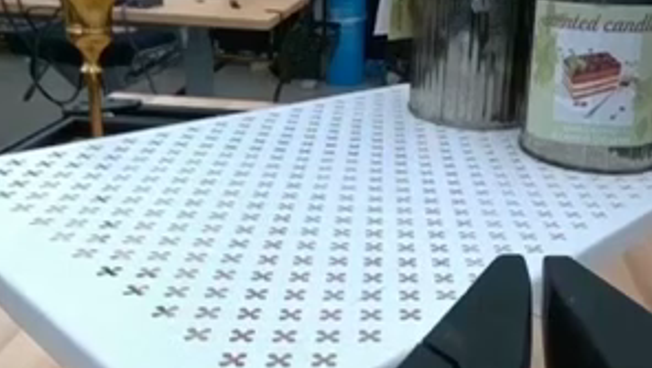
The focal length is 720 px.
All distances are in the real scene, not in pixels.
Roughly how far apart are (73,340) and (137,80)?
2.885 metres

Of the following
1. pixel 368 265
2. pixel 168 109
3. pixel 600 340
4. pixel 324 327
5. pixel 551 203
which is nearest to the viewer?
pixel 600 340

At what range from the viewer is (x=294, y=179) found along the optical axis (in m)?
0.307

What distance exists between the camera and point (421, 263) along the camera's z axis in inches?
9.27

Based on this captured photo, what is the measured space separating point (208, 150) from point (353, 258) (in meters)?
0.121

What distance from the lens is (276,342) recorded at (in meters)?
0.194

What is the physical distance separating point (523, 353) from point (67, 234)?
0.211 m

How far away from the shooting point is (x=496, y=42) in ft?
1.199

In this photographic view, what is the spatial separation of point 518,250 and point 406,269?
43 millimetres

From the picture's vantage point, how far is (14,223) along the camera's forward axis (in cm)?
26.3

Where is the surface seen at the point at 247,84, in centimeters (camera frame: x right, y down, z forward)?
(-31.2, -41.7, 311.9)

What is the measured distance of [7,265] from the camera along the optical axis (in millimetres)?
236

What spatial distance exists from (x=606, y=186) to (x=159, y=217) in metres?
0.185

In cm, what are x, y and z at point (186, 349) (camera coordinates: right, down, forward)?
(-3.4, 4.2, 19.2)

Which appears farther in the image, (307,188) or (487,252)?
(307,188)

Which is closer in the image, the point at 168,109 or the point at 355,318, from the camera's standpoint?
the point at 355,318

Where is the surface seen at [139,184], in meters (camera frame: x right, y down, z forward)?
(-0.070, 0.000, 0.299)

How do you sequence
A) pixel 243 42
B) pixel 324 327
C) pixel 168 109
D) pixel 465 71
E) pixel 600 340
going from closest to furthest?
1. pixel 600 340
2. pixel 324 327
3. pixel 465 71
4. pixel 168 109
5. pixel 243 42

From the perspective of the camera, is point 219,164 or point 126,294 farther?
point 219,164

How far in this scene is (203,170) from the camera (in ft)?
1.027

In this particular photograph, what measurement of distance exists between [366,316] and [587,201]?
129mm

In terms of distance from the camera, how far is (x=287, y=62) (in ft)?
10.110

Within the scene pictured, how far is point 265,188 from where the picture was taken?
296 mm
